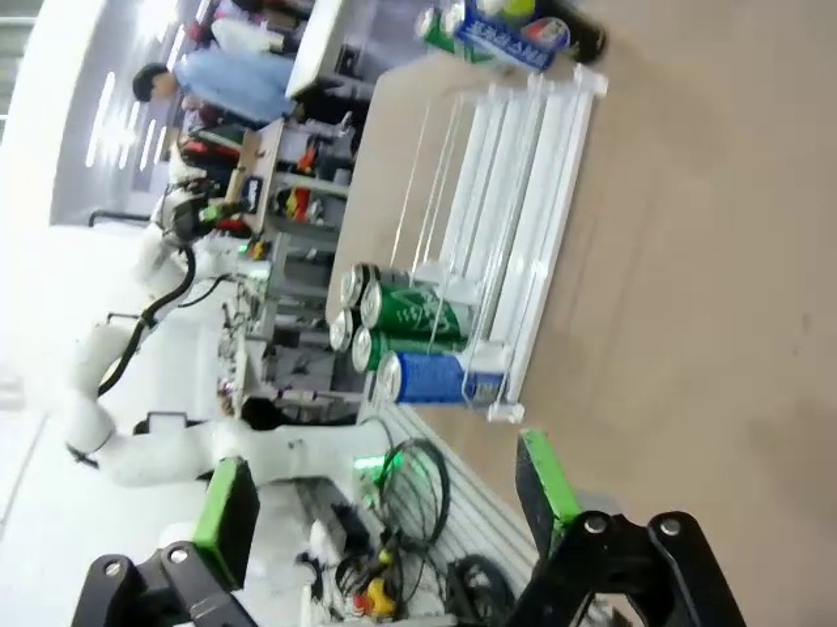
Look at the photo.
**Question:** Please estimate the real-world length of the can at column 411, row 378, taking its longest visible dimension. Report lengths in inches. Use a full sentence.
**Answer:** The maximum extent of the can at column 411, row 378 is roughly 5.2 inches.

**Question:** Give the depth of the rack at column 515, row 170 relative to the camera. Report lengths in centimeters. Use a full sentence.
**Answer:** The estimated depth of the rack at column 515, row 170 from the camera is 53.8 centimeters.

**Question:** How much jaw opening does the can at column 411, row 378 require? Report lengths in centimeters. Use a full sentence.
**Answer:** The width of the can at column 411, row 378 is 5.0 centimeters.

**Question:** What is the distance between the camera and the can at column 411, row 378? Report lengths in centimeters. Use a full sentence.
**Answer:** The can at column 411, row 378 has a depth from the camera of 44.9 centimeters.

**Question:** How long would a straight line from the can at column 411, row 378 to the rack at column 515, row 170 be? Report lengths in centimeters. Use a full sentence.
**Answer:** A straight line from the can at column 411, row 378 to the rack at column 515, row 170 would be 27.8 centimeters long.

